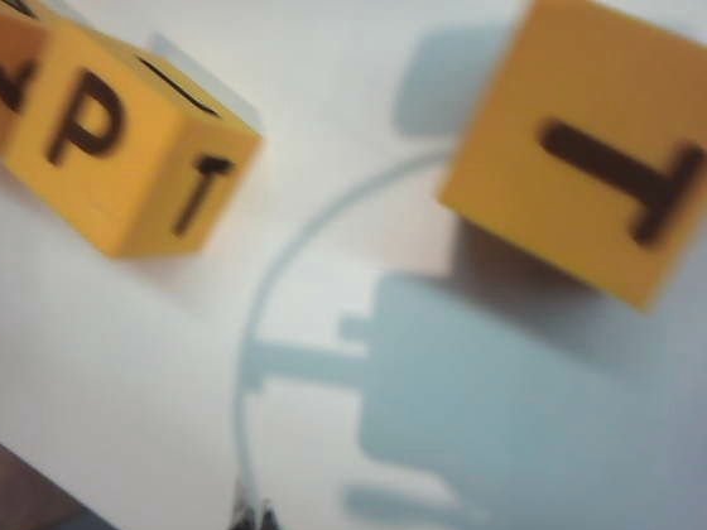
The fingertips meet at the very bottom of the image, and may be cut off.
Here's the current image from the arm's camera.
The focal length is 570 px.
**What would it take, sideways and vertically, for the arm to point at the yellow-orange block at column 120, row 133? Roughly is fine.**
Move the gripper 0.05 m to the left and 0.04 m up.

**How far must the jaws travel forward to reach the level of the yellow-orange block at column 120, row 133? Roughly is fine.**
Looks like 0.10 m.

